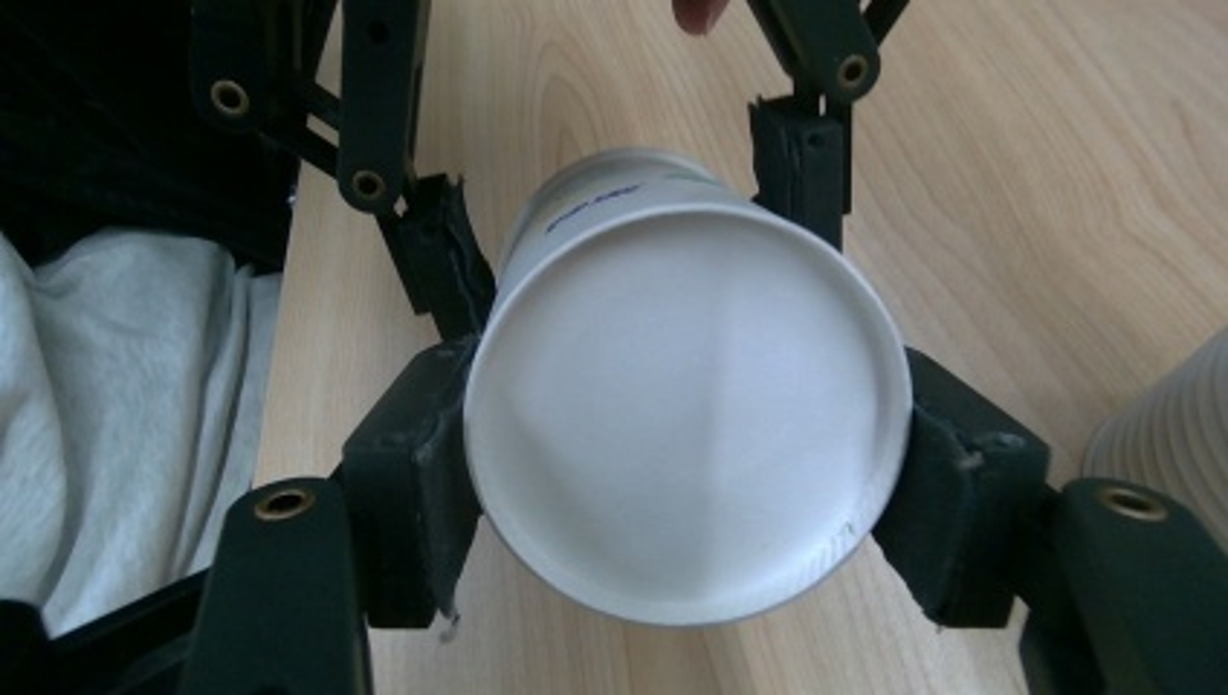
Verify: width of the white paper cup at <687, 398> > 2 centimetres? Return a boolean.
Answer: True
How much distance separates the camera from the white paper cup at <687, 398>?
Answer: 2.9 inches
